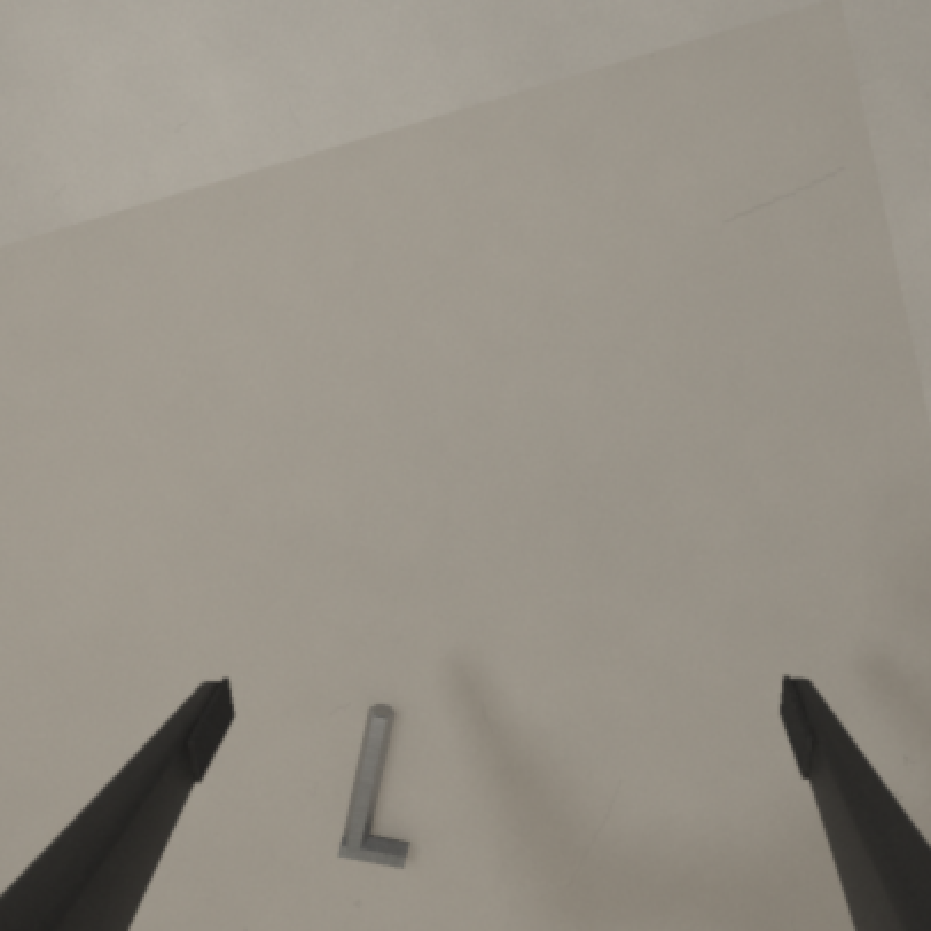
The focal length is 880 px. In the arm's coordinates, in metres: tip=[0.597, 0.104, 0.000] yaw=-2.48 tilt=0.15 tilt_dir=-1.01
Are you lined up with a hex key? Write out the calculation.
Hex key: pixel (368, 796)
Spot straight below the gripper: (522, 527)
Gap right in the image ≈ -0.045 m
Gap up in the image ≈ -0.077 m
Image right, in the arm's axes = (cos(yaw), sin(yaw)) = (cos(-2.48), sin(-2.48)) = (-0.789, -0.614)
Image up, in the arm's axes = (-sin(yaw), cos(yaw)) = (0.614, -0.789)
Move = gap right × image right + gap up × image up = -0.045 × (-0.789, -0.614) + (-0.077) × (0.614, -0.789) = (-0.012, 0.088) m
Goal = tip + move = (0.597, 0.104) + (-0.012, 0.088) = (0.585, 0.192) m
Distance to move = √((-0.012)² + 0.088²) = 0.089 m
Lined up (within 0.02 m)? 0.089 ≥ 0.02, so no
